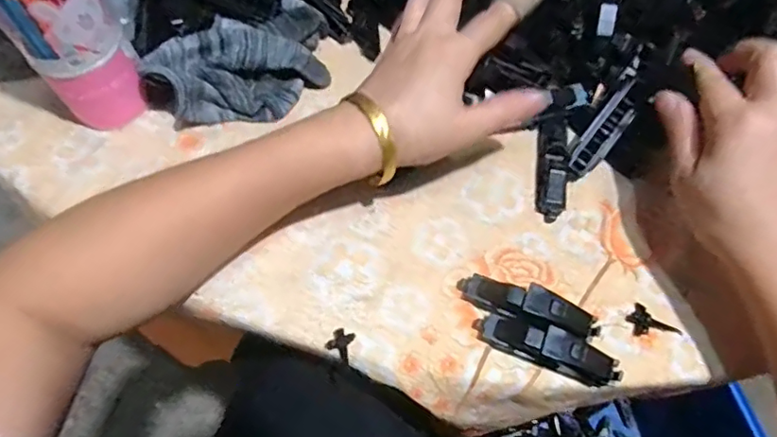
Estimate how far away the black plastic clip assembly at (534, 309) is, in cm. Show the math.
Edges: (456, 286), (597, 330)
Physical span: about 8.7 cm
Span in the image = sqrt((597 - 456)^2 + (330 - 286)^2) = 148 px
Focal length: about 550 px
Distance from the camera = focal length * physical span / span in the image = 550 * 8.7 / 148 = 32.3 cm
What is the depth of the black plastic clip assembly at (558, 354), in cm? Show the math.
Edges: (481, 320), (620, 375)
Physical span: about 8.5 cm
Span in the image = sqrt((620 - 481)^2 + (375 - 320)^2) = 149 px
Distance from the camera = focal length * physical span / span in the image = 550 * 8.5 / 149 = 31.4 cm
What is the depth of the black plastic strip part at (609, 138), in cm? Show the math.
Edges: (633, 82), (570, 168)
Physical span: about 7.1 cm
Span in the image = sqrt((633 - 570)^2 + (168 - 82)^2) = 107 px
Distance from the camera = focal length * physical span / span in the image = 550 * 7.1 / 107 = 36.5 cm
